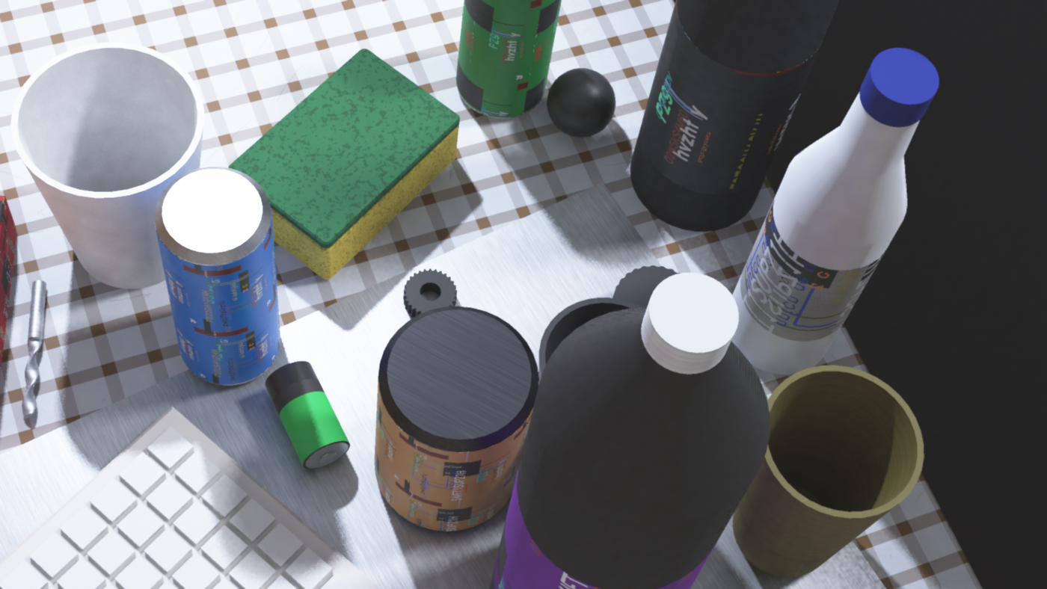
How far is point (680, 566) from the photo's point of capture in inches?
24.90

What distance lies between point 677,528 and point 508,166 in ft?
1.253

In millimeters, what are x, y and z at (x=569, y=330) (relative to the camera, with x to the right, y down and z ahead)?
(22, 17, 784)

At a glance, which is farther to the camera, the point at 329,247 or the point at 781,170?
the point at 781,170

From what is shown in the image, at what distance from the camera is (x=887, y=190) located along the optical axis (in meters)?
0.739

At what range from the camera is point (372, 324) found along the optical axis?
867 mm

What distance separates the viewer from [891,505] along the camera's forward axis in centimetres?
72.1

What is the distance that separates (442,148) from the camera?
894 millimetres

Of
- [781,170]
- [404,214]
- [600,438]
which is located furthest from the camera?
[781,170]

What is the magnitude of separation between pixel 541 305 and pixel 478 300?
0.035 m

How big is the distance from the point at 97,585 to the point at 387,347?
182 millimetres

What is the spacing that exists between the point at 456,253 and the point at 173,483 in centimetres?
20.4

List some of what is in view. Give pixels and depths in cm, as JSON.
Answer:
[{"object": "cup", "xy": [830, 463], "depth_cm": 81.3}, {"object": "battery", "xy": [306, 415], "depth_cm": 81.0}]

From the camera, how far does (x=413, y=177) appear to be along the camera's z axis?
886 mm

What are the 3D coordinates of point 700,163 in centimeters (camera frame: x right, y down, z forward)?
(9.4, -7.0, 85.9)

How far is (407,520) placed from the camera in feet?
2.660

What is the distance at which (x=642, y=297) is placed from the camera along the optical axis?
0.865m

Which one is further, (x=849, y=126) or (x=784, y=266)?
(x=784, y=266)
